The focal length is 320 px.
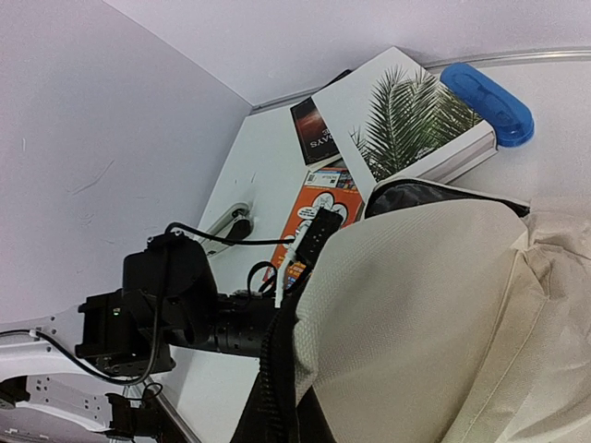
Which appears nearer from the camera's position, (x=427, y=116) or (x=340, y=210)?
(x=427, y=116)

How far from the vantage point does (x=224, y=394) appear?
1.549 feet

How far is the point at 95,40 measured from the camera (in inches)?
21.36

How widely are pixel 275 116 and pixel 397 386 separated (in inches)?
25.75

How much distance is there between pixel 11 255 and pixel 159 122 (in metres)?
0.449

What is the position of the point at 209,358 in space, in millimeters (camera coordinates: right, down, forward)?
(-146, 251, 536)

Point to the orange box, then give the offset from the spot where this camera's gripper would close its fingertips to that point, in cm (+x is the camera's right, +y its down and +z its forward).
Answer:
(344, 197), offset (7.5, -8.4, 33.8)

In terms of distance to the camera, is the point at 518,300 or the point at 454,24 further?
the point at 454,24

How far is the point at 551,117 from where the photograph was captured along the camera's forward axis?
278mm

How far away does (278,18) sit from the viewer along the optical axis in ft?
1.641

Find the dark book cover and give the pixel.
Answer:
(319, 129)

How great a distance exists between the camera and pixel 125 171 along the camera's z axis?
2.095ft

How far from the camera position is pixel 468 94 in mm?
332

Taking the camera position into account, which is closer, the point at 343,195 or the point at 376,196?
the point at 376,196

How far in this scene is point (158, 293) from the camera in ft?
0.650

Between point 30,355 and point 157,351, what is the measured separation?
0.143 meters

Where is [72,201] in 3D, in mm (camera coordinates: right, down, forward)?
(-455, -43, 563)

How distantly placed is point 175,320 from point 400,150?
300 mm

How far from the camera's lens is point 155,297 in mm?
200
